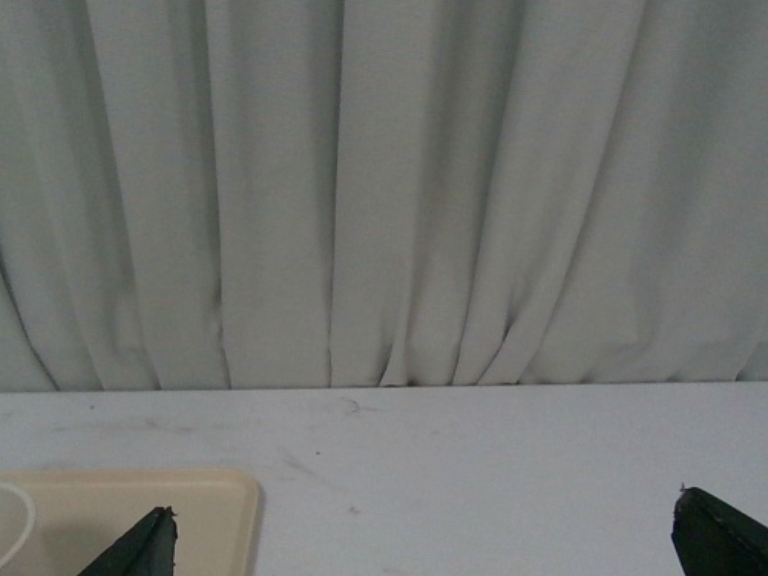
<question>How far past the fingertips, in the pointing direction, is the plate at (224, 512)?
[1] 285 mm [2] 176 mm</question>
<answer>[1]</answer>
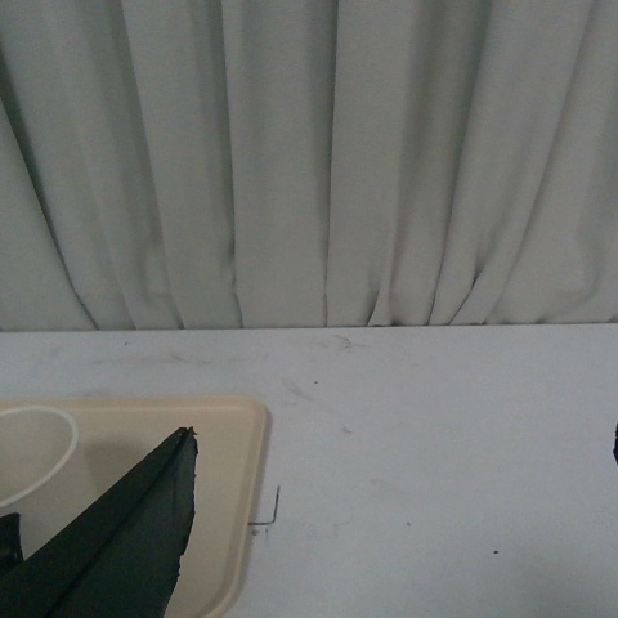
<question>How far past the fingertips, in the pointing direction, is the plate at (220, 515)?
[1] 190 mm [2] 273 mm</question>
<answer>[1]</answer>
